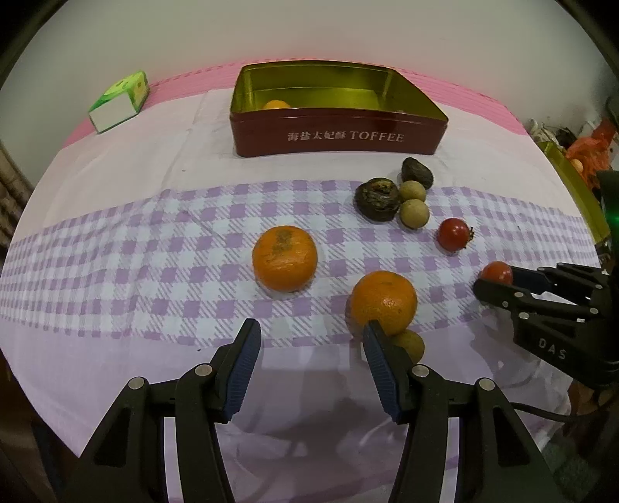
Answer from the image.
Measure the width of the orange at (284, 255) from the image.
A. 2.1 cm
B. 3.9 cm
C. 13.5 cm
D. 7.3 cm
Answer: B
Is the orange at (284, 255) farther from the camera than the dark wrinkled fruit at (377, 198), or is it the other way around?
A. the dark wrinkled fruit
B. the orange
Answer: A
